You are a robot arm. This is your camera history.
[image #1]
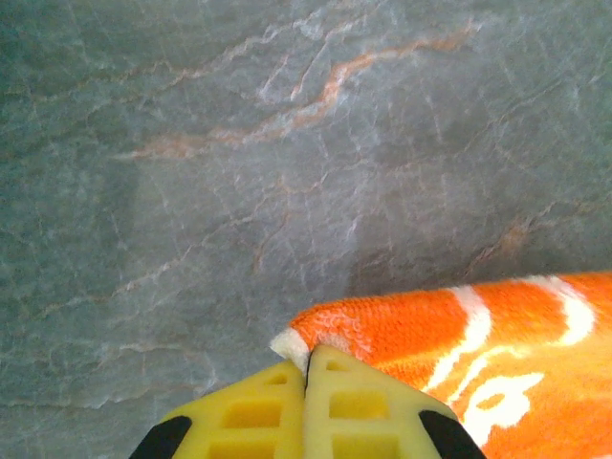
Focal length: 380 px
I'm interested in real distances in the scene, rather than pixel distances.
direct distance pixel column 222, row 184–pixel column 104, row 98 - 0.059 m.
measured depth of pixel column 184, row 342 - 0.158 m.
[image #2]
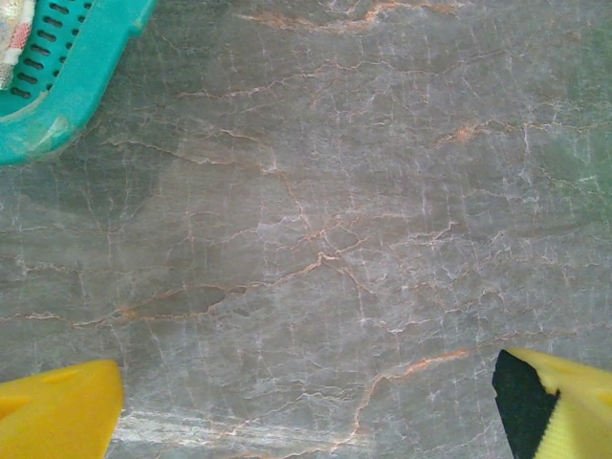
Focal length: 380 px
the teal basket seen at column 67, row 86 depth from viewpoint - 0.120 m.
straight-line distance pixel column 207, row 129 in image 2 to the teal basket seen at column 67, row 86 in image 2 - 0.118 m.
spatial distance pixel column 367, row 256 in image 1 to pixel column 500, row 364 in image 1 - 0.072 m.
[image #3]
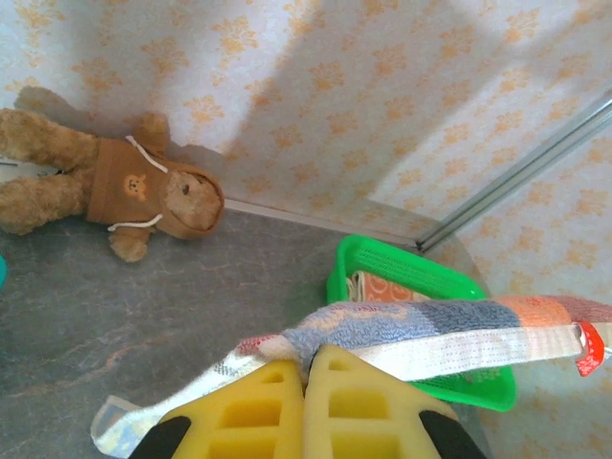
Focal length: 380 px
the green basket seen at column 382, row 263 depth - 0.722 m.
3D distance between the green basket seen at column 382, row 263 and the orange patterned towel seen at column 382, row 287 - 0.045 m.
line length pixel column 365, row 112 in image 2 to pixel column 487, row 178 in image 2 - 0.114 m.
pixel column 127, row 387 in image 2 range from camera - 0.214 m.
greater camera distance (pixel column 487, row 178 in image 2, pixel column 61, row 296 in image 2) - Pixel column 487, row 178 in image 2.
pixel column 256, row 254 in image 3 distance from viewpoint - 0.668 m.
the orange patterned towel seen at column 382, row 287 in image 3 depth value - 0.715 m.
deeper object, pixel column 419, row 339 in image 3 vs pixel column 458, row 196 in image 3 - Pixel column 458, row 196 in image 3.
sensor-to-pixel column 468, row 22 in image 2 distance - 0.299 m.
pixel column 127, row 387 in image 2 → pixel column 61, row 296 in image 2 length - 0.063 m.
